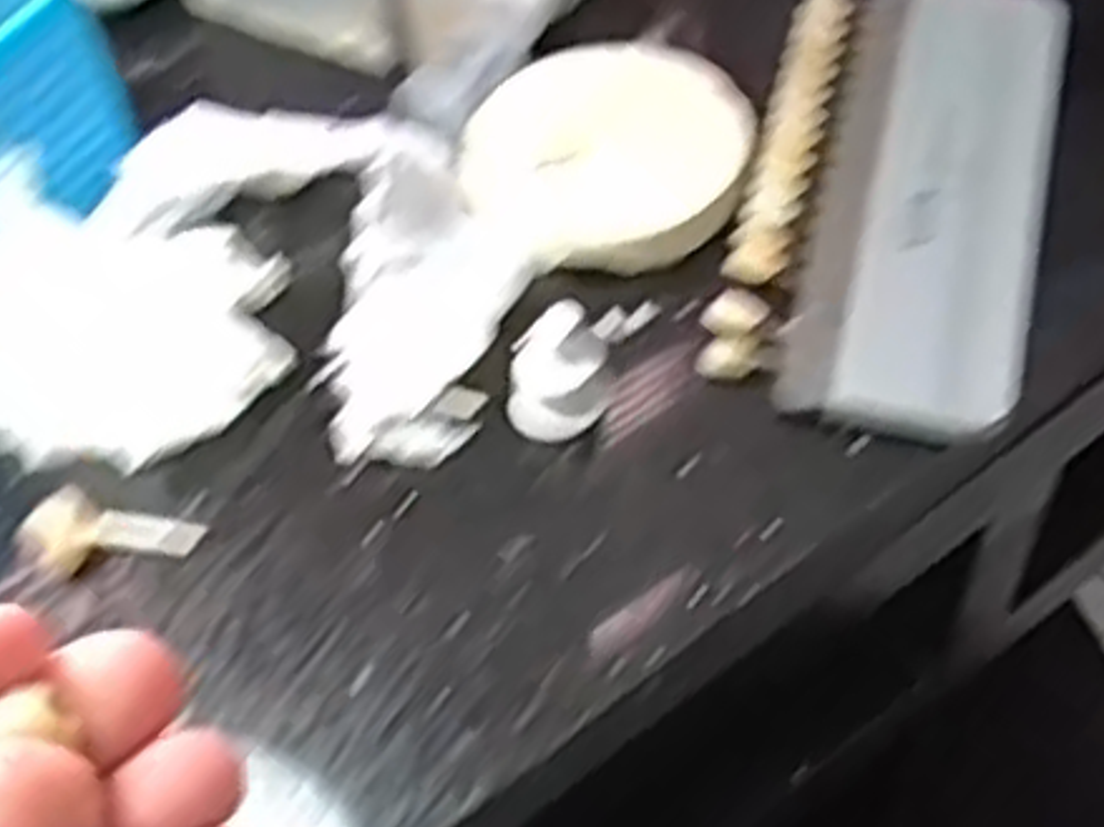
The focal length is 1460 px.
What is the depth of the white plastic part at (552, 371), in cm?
31.8
